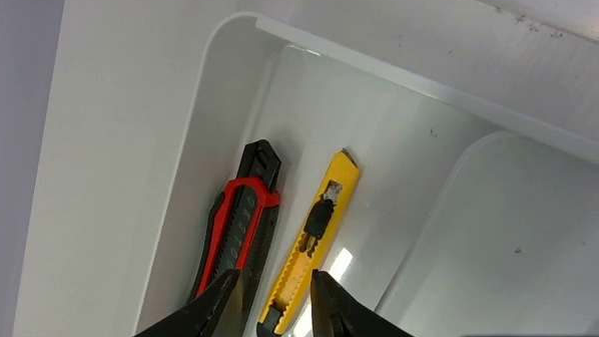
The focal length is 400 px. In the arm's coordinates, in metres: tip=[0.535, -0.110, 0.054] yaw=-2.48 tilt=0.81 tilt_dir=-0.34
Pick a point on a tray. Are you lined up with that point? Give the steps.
Tray: at (359, 115)
Where the gripper would land, going straight down: (316, 255)
Offset right in the image ≈ 0.017 m
Offset up in the image ≈ 0.061 m
Image right, in the arm's axes = (cos(yaw), sin(yaw)) = (cos(-2.48), sin(-2.48)) = (-0.789, -0.614)
Image up, in the arm's axes = (-sin(yaw), cos(yaw)) = (0.614, -0.789)
Move = offset right * image right + offset up * image up = 0.017 * (-0.789, -0.614) + 0.061 * (0.614, -0.789) = (0.024, -0.059) m
New position = tip + move = (0.535, -0.110) + (0.024, -0.059) = (0.559, -0.169) m
Distance to move = sqrt(0.024^2 + (-0.059)^2) = 0.064 m
Lined up (within 0.02 m)? 0.064 >= 0.02, so no
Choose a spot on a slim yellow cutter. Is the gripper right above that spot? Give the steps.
Slim yellow cutter: at (312, 236)
Where the gripper would land, going straight down: (316, 255)
Offset right in the image ≈ -0.002 m
Offset up in the image ≈ 0.009 m
Image right, in the arm's axes = (cos(yaw), sin(yaw)) = (cos(-2.48), sin(-2.48)) = (-0.789, -0.614)
Image up, in the arm's axes = (-sin(yaw), cos(yaw)) = (0.614, -0.789)
Move = offset right * image right + offset up * image up = -0.002 * (-0.789, -0.614) + 0.009 * (0.614, -0.789) = (0.007, -0.006) m
New position = tip + move = (0.535, -0.110) + (0.007, -0.006) = (0.542, -0.116) m
Distance to move = sqrt(0.007^2 + (-0.006)^2) = 0.009 m
Lined up (within 0.02 m)? 0.009 < 0.02, so yes
